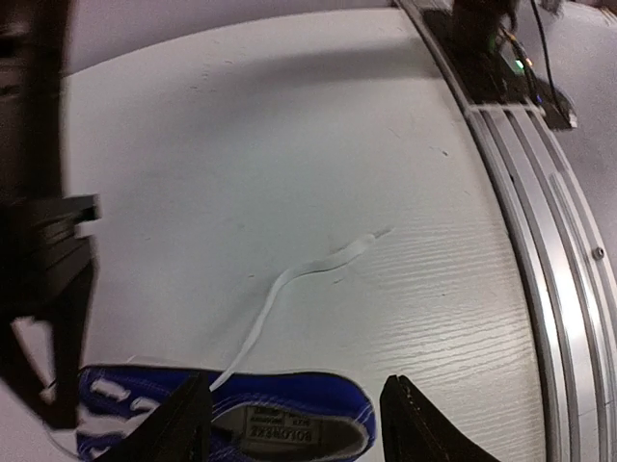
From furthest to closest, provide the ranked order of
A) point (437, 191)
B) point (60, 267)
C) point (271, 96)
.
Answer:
1. point (271, 96)
2. point (437, 191)
3. point (60, 267)

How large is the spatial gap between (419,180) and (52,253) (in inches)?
10.36

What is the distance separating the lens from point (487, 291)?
21.6 cm

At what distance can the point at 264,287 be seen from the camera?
241 mm

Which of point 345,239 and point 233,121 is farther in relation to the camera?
point 233,121

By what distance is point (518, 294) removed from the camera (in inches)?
8.28

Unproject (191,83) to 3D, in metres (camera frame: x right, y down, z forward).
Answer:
(-0.138, -0.180, 0.375)

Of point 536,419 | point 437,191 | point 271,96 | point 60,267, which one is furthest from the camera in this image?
point 271,96

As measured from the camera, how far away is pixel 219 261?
0.840 feet

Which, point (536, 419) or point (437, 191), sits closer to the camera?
point (536, 419)

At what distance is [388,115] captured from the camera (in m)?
0.31

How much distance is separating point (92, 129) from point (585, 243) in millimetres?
565

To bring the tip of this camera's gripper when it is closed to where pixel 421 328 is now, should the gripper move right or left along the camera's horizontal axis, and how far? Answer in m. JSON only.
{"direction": "right", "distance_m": 0.085}

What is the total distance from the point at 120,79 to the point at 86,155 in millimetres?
153

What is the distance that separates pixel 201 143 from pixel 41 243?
0.890 ft

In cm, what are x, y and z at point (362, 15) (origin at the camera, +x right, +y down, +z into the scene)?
(9.1, -30.7, 40.9)

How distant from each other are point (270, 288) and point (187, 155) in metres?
0.17

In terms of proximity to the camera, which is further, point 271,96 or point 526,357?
point 271,96

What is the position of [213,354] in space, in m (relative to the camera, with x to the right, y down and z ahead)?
(-0.063, 0.094, 0.221)

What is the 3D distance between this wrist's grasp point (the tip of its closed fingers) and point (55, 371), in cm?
9.5

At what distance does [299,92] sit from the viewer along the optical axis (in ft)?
1.11

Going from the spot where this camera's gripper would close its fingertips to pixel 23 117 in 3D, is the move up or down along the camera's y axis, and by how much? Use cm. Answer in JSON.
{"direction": "up", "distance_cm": 8.7}

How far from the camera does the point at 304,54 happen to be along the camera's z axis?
372mm

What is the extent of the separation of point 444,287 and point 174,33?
21.57 inches

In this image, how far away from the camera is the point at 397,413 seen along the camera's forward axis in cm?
8.1

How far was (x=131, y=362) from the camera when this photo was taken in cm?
22.3

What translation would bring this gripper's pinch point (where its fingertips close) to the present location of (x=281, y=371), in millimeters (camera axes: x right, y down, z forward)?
(-13, 49, 117)
